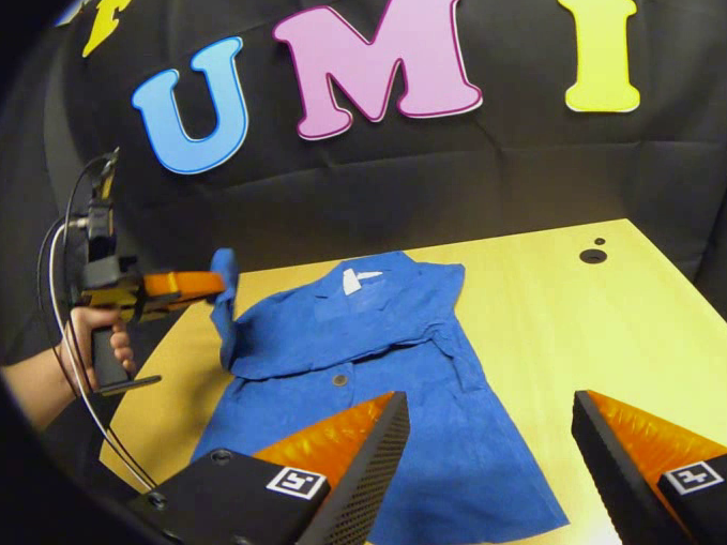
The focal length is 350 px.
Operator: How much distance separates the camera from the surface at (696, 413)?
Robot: 200 mm.
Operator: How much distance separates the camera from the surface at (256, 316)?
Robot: 688 mm.
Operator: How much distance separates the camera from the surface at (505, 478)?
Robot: 256 mm.
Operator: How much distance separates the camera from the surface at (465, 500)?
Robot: 250 mm.
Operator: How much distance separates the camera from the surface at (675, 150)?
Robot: 423 mm.
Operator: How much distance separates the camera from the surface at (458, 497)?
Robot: 256 mm.
